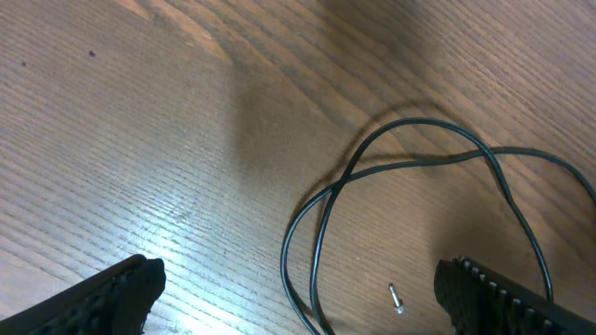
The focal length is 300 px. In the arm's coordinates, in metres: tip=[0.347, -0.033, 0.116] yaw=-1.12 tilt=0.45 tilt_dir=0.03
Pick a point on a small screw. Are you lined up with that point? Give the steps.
Small screw: at (398, 302)
Where the gripper would land: (265, 206)
Gap right in the image ≈ 0.105 m
Gap up in the image ≈ -0.081 m
Image right, in the arm's axes = (cos(yaw), sin(yaw)) = (cos(-1.12), sin(-1.12)) = (0.436, -0.900)
Image up, in the arm's axes = (-sin(yaw), cos(yaw)) = (0.900, 0.436)
Move = gap right × image right + gap up × image up = 0.105 × (0.436, -0.900) + (-0.081) × (0.900, 0.436) = (-0.027, -0.130) m
Goal = tip + move = (0.347, -0.033) + (-0.027, -0.130) = (0.320, -0.163) m
Length of the move = √((-0.027)² + (-0.130)²) = 0.133 m
Lined up (within 0.02 m)? 0.133 ≥ 0.02, so no
